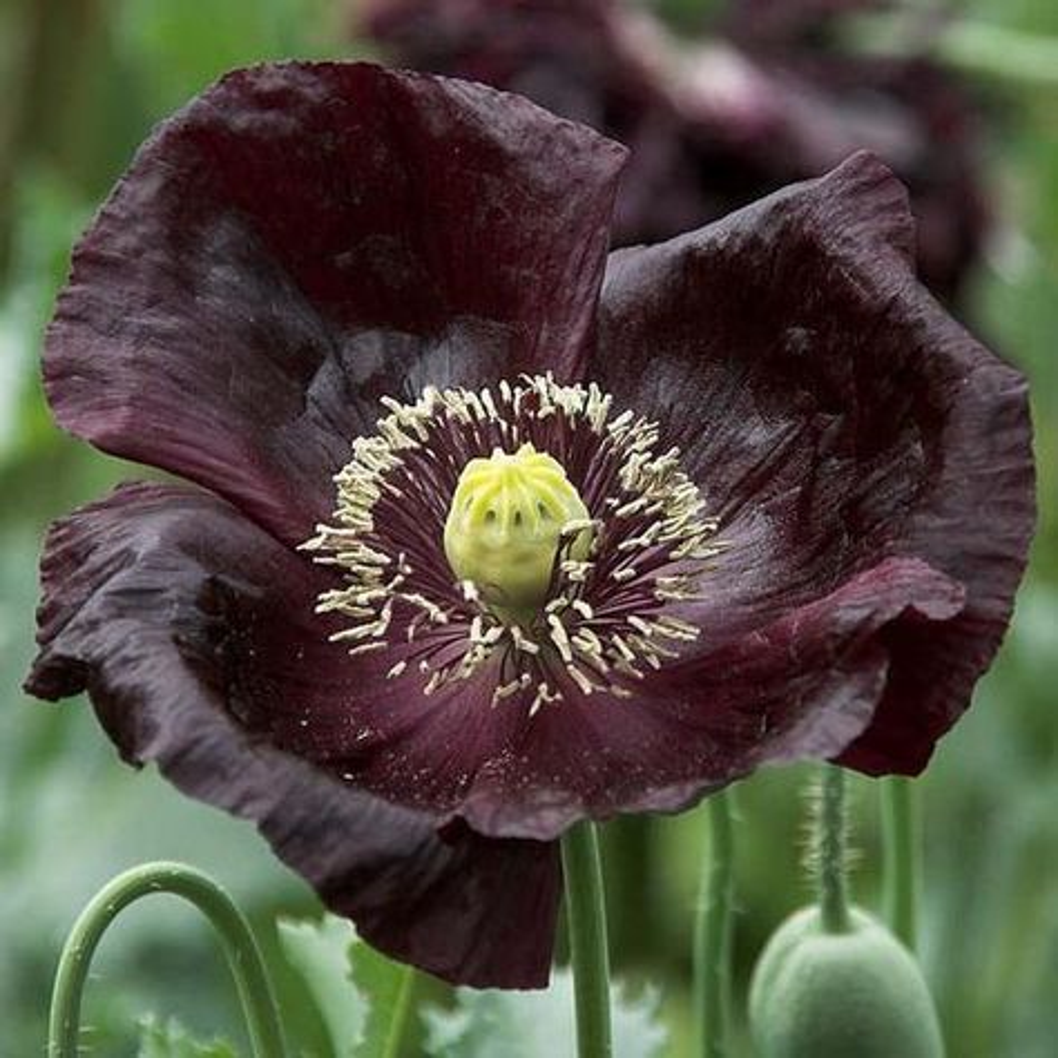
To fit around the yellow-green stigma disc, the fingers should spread 1.5cm.
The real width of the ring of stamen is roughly 4.2cm.
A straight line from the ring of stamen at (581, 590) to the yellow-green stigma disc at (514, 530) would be 1.4cm long.
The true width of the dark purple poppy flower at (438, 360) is 9.9cm.
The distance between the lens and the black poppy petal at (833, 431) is 48.7cm.
